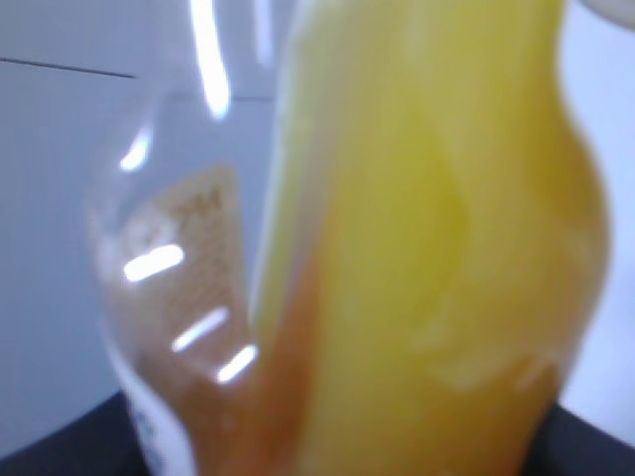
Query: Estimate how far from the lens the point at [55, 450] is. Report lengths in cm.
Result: around 6.6 cm
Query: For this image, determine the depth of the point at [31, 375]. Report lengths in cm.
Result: around 38.1 cm
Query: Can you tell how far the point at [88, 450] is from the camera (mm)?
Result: around 66 mm
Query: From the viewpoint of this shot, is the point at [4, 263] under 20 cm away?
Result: no
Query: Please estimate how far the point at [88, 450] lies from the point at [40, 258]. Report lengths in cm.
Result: around 37.3 cm
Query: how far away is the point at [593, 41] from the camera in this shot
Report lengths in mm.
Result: around 180 mm
